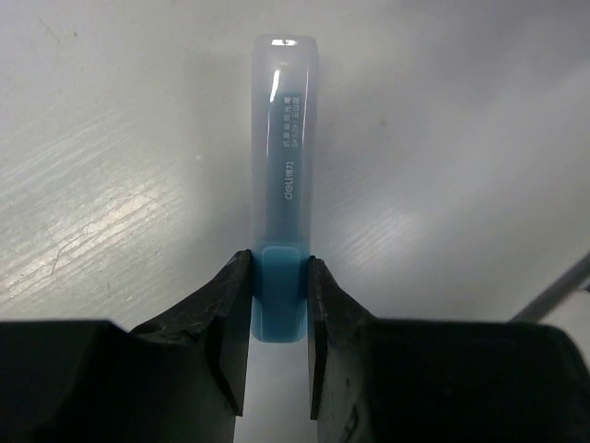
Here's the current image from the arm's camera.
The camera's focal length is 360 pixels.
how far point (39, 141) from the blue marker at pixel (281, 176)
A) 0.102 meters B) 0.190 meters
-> A)
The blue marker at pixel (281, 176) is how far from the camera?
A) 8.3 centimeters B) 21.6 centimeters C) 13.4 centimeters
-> C)
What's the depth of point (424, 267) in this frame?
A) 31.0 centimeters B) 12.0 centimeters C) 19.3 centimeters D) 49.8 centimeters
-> C)
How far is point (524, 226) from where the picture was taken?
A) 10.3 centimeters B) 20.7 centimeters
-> B)
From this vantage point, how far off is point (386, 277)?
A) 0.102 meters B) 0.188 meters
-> B)
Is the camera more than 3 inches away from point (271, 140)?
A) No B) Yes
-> B)
